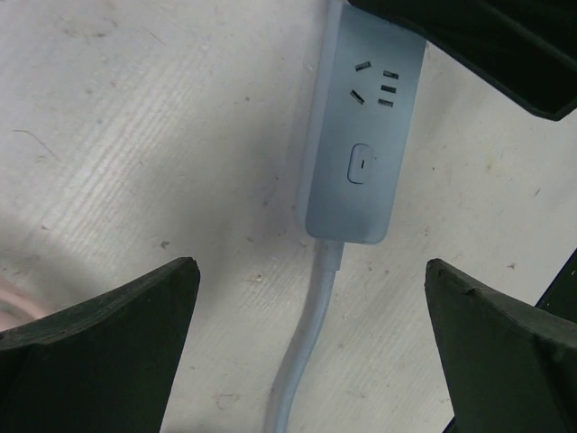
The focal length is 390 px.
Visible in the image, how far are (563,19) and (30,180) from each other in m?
0.206

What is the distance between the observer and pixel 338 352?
0.227m

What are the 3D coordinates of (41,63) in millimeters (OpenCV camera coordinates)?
(-103, -64, 173)

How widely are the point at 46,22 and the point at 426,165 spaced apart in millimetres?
191

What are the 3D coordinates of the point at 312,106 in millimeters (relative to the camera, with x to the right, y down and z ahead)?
(12, -54, 194)

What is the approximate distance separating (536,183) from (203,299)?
212 millimetres

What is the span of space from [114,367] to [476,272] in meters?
0.213

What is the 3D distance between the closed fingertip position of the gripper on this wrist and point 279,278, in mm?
65

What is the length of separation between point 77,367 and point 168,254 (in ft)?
0.382

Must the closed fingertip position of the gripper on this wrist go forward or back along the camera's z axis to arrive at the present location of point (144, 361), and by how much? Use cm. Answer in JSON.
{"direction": "back", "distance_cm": 3.8}

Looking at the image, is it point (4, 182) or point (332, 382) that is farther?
point (332, 382)

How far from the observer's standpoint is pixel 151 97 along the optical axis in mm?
183

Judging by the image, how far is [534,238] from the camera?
24.0 cm

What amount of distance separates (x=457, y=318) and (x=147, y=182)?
14.8 cm

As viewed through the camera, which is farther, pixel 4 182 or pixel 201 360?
pixel 201 360

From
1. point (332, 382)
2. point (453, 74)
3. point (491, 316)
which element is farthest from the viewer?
point (332, 382)

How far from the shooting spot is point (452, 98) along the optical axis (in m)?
0.211

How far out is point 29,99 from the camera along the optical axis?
0.174 meters

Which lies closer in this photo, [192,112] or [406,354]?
[192,112]

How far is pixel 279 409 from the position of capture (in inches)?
8.88

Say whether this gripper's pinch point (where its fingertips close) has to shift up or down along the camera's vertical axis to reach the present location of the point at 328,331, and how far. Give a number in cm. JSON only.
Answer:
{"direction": "down", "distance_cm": 4.8}

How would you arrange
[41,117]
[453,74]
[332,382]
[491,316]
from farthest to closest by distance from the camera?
[332,382] > [453,74] > [41,117] > [491,316]

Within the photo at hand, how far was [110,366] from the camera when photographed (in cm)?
9.5

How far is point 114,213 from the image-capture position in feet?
0.622

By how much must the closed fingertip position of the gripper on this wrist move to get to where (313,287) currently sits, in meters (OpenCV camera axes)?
(0.006, 0.020, 0.066)

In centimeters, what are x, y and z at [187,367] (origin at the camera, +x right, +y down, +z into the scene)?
(-5.3, 8.0, 21.1)

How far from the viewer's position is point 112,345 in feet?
0.312
